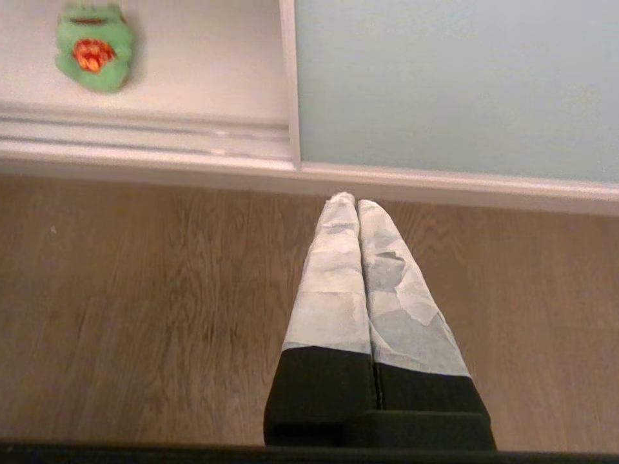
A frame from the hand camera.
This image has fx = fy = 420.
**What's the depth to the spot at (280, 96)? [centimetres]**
76.0 centimetres

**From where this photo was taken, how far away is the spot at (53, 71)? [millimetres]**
783 millimetres

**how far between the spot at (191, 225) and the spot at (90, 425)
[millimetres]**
347 millimetres

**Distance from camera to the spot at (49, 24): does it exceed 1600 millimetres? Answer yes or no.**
no

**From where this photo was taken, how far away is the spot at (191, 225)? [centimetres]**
74.9 centimetres

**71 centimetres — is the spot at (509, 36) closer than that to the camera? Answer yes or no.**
yes

